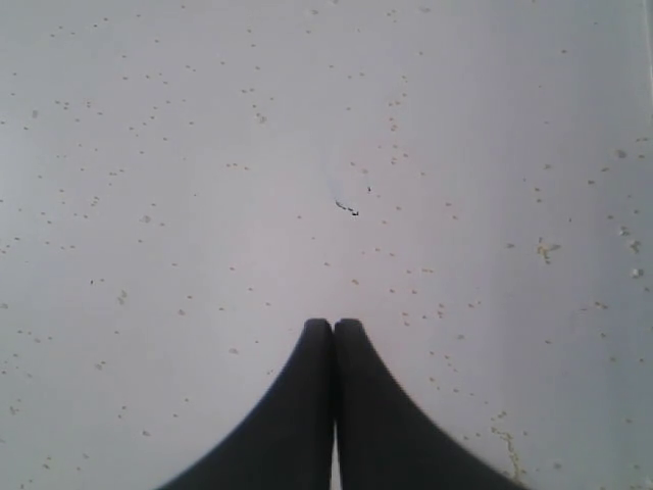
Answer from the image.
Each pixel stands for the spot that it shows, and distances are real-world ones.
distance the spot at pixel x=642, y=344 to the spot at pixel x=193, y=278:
9.5 inches
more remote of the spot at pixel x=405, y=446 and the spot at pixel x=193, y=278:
the spot at pixel x=193, y=278
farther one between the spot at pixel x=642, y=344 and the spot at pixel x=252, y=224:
the spot at pixel x=252, y=224
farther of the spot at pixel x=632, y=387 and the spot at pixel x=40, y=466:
the spot at pixel x=40, y=466
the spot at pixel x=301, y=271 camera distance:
11.3 inches
